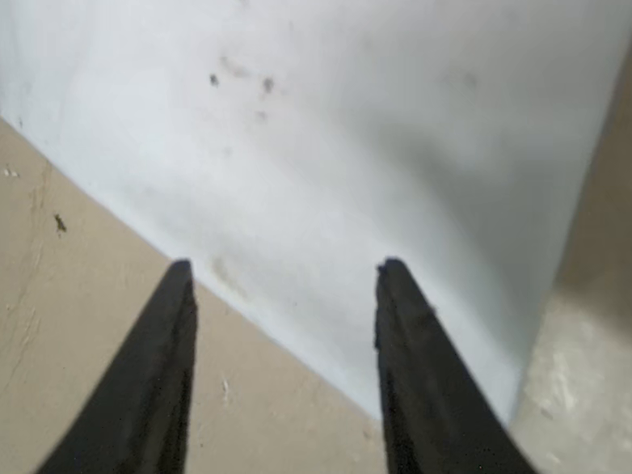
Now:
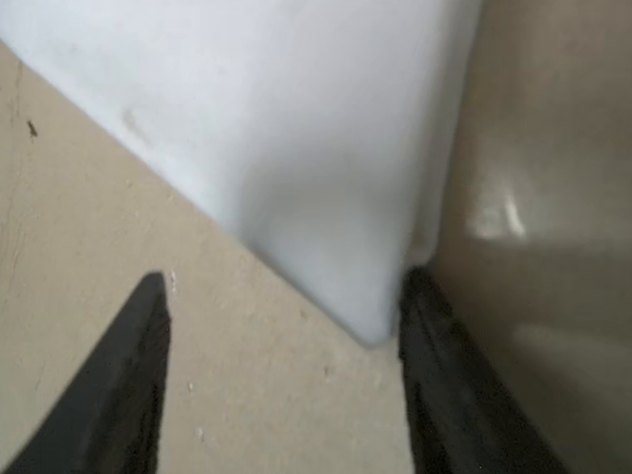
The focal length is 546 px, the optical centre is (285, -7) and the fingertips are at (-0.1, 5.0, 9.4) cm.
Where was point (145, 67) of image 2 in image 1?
[236, 221]
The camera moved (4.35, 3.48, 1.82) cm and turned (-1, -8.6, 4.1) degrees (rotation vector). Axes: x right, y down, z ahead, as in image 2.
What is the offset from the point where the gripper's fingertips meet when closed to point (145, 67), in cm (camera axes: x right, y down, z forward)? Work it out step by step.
Same point in image 1: (236, 221)
Lens distortion: small
With the camera's turn undone = (236, 221) rotated by (1, 8.6, -4.1) degrees = (334, 210)
Parallax in x = 334 − 145 = 189 px
Pixels from centre = 334 − 285 = 49 px
Depth = (focal length × move right − pixels from centre × move ahead) / parallax = (546 × 4.35 − 49 × 1.82) / 189 = (2375.1 − 89.18) / 189 = 2285.92 / 189 = 12.1 cm
Right of the camera = (x − centre x) × depth / focal length = (145 − 285) × 12.1 / 546 = -3.1 cm
Down from the camera = (y − centre y) × depth / focal length = (67 − (-7)) × 12.1 / 546 = 1.6 cm
From the fingertips = (right, down, depth) − fingertips = (-3.1, 1.6, 12.1) − (-0.1, 5.0, 9.4) = (-3.0, -3.4, 2.7) cm
Between the fingers? no
